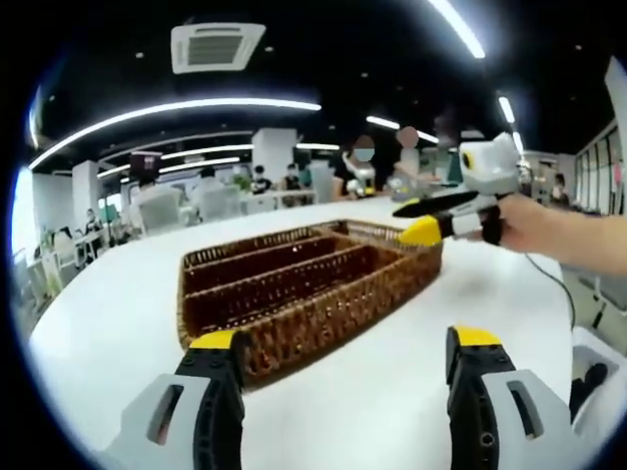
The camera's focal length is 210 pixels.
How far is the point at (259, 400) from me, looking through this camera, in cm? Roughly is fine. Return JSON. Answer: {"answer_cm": 11}
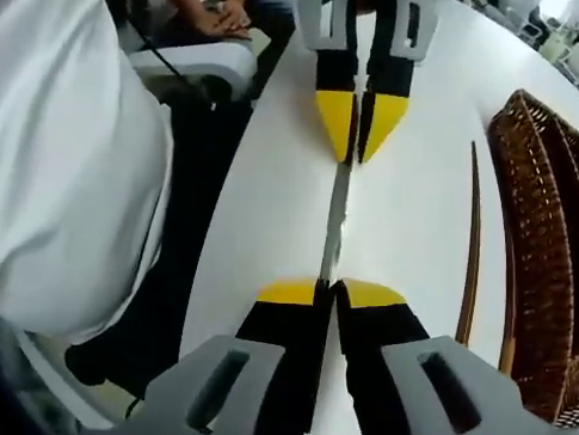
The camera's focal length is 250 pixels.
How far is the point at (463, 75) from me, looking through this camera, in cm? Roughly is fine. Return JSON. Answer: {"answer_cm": 21}
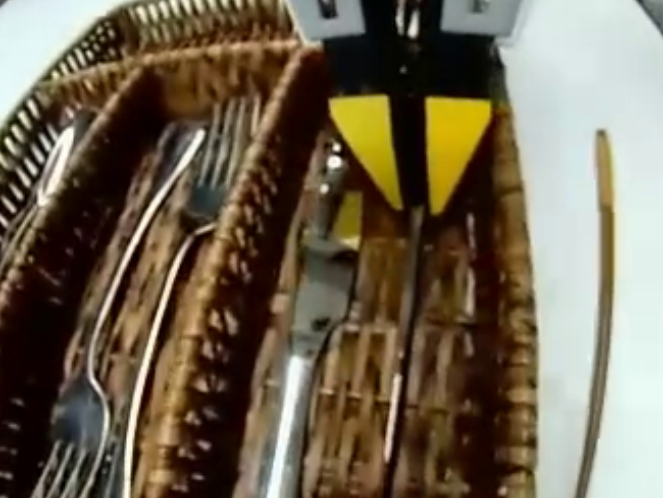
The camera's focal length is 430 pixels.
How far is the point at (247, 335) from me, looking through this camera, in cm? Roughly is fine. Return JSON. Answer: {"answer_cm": 14}
